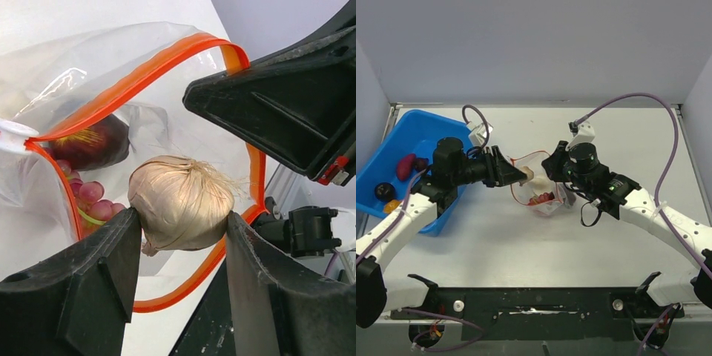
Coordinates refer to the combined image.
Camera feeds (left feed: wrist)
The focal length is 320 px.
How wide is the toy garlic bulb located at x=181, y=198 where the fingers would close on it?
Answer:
I'd estimate 4.4 centimeters.
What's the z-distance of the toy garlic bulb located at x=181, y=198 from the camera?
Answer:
Estimated at 13.2 centimeters.
